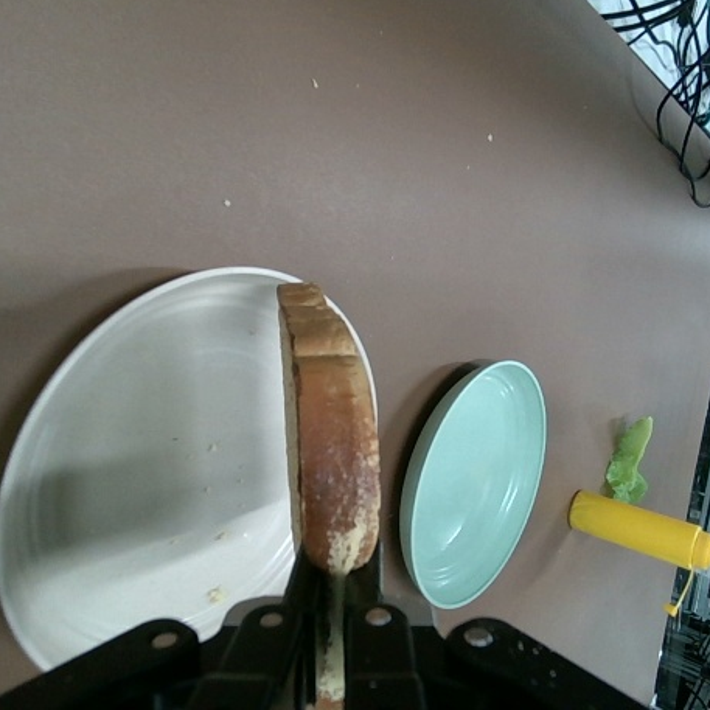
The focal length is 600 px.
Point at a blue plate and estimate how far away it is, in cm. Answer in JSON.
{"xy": [473, 477], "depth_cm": 51.4}
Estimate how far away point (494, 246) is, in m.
0.491
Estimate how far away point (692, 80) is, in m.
0.815
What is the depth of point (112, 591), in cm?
26.8
